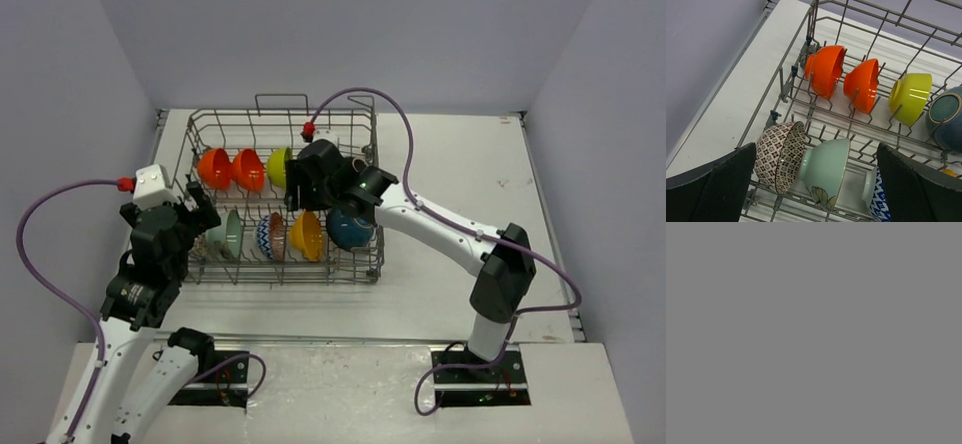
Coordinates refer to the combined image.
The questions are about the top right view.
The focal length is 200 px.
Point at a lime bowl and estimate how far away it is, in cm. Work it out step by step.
Pixel: (910, 97)
Edges: (898, 120), (919, 73)
Apparent span = √((919 − 898)² + (120 − 73)²) = 51 px
True span ≈ 10.1 cm
Depth = focal length × true span / apparent span = 200 × 10.1 / 51 = 39.6 cm
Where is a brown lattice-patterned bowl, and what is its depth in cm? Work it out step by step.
Pixel: (778, 156)
Edges: (768, 187), (788, 122)
Apparent span = √((788 − 768)² + (187 − 122)²) = 68 px
True span ≈ 9.6 cm
Depth = focal length × true span / apparent span = 200 × 9.6 / 68 = 28.2 cm
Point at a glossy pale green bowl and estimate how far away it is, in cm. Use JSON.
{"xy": [827, 171], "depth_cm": 27.7}
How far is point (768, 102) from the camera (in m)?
0.453
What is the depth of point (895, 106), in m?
0.398
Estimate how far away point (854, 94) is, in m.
0.383
